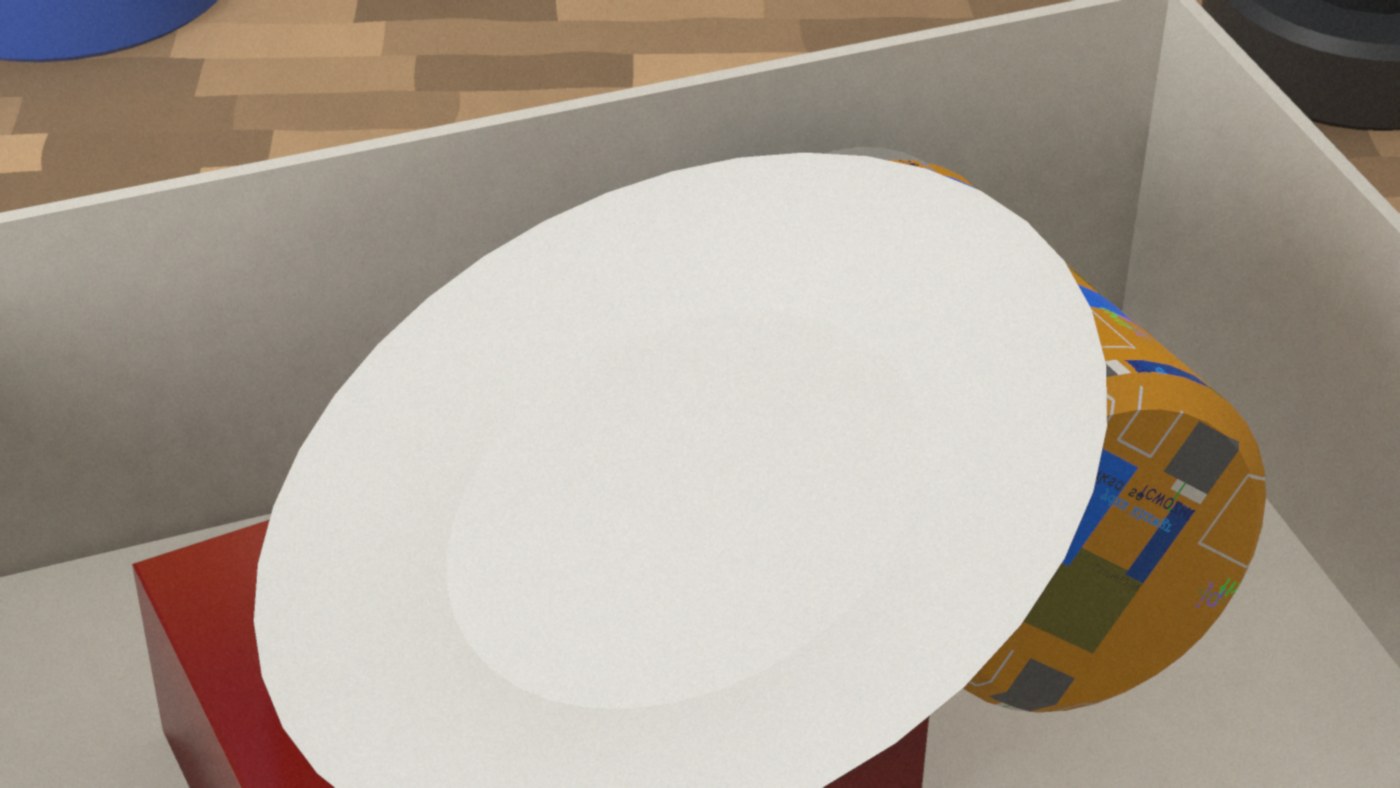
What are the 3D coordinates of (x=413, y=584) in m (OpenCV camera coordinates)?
(-0.065, 0.044, 0.591)

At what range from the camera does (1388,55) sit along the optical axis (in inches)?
34.08

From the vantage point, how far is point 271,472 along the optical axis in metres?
0.724

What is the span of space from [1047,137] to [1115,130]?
0.074 ft

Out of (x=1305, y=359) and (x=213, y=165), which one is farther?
(x=213, y=165)

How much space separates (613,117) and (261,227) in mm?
97

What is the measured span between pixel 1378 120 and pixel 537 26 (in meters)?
0.297

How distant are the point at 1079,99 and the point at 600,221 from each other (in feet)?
0.563

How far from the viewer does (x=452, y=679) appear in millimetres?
566

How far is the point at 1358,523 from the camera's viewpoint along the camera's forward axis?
696mm

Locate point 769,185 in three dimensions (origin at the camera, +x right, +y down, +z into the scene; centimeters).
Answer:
(1.7, -5.1, 63.2)

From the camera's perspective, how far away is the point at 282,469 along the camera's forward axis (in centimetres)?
72.5

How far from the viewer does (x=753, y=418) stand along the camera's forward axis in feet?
1.946

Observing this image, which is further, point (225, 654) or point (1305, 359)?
point (1305, 359)

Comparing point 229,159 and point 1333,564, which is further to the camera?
point 229,159

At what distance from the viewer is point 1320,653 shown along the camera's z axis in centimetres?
69.6

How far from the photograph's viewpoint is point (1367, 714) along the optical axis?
2.229ft
